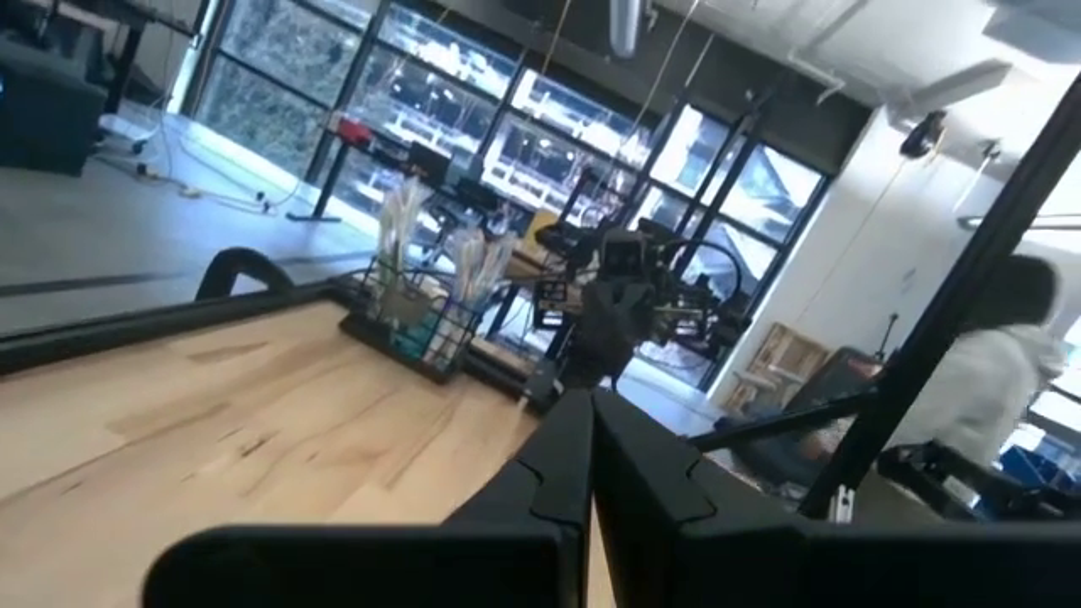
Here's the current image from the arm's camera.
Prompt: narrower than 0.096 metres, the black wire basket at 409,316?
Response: No.

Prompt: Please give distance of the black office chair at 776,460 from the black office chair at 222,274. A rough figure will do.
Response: 2.31 metres.

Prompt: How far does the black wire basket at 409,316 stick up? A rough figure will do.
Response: 0.10 metres.

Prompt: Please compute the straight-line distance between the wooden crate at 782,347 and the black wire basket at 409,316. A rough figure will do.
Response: 4.40 metres.

